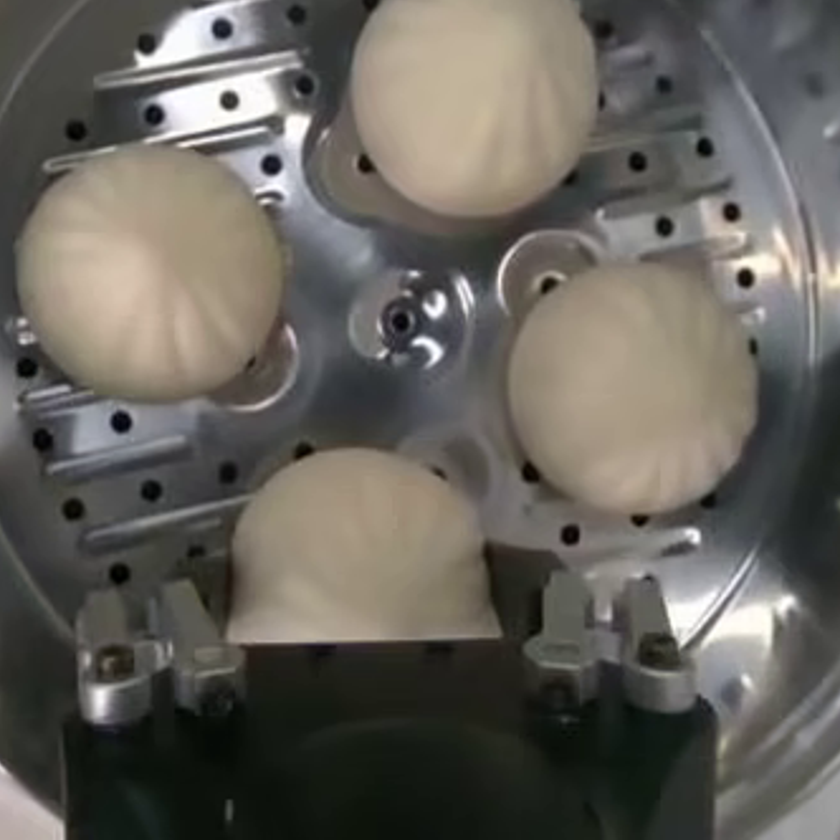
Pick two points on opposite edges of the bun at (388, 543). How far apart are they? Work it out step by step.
Actual size ≈ 7.0 cm
Opposite edges: (234, 547), (482, 542)
Apparent size = √((482 − 234)² + (547 − 542)²) = 248 px
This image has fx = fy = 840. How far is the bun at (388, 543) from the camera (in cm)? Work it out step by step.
Depth = focal length × actual size ÷ apparent size = 840 × 7.0 ÷ 248 = 23.7 cm
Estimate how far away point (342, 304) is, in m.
0.263
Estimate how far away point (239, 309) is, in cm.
22.7
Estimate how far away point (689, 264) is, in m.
0.260
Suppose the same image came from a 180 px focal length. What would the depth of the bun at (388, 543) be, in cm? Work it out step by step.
Depth = focal length × actual size ÷ apparent size = 180 × 7.0 ÷ 248 = 5.1 cm
